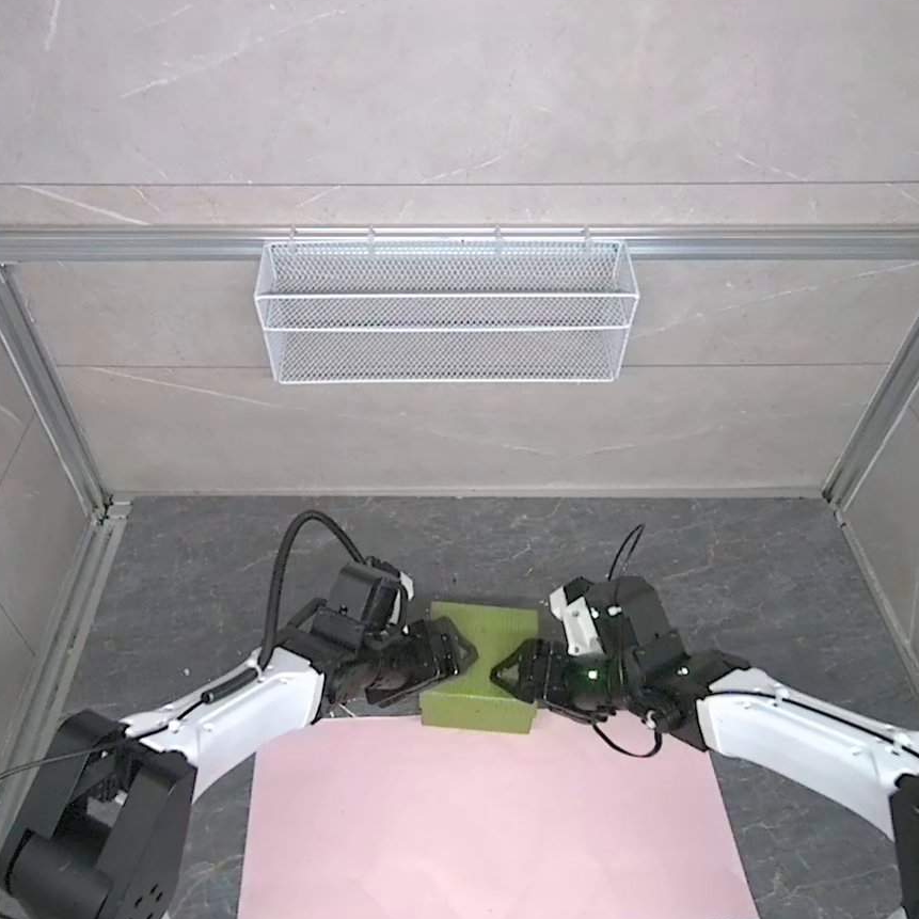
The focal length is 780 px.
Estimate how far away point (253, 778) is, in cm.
93.2
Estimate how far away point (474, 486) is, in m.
1.258
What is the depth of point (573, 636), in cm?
81.7
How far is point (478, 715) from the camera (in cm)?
87.4
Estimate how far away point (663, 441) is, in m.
1.193
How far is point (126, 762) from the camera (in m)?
0.503
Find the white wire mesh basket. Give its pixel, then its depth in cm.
(509, 320), 95.4 cm
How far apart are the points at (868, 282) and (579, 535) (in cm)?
49.8
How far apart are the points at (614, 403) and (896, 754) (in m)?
0.730
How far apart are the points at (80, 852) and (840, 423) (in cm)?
114.6
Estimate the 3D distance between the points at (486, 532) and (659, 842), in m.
0.502
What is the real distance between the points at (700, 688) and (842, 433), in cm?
74.3
